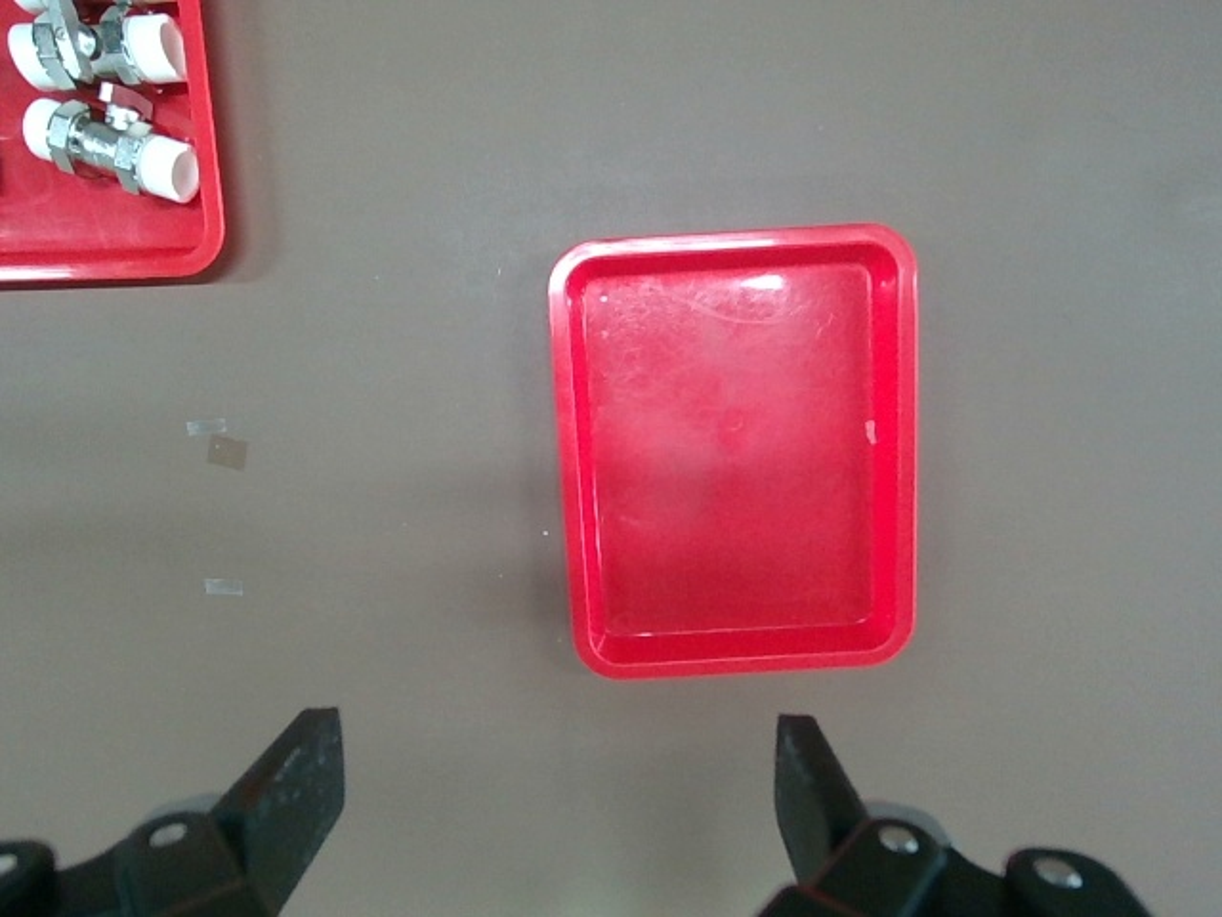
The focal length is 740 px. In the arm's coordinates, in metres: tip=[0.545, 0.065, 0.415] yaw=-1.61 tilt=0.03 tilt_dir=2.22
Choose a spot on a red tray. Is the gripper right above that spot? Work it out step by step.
Red tray: pixel (736, 371)
Spot straight below the gripper: (608, 466)
Gap right in the image ≈ 0.098 m
Gap up in the image ≈ 0.072 m
Image right, in the arm's axes = (cos(yaw), sin(yaw)) = (cos(-1.61), sin(-1.61)) = (-0.039, -0.999)
Image up, in the arm's axes = (-sin(yaw), cos(yaw)) = (0.999, -0.039)
Move = gap right × image right + gap up × image up = 0.098 × (-0.039, -0.999) + 0.072 × (0.999, -0.039) = (0.068, -0.101) m
Goal = tip + move = (0.545, 0.065) + (0.068, -0.101) = (0.613, -0.036) m
Distance to move = √(0.068² + (-0.101)²) = 0.122 m
Lined up (within 0.02 m)? 0.122 ≥ 0.02, so no
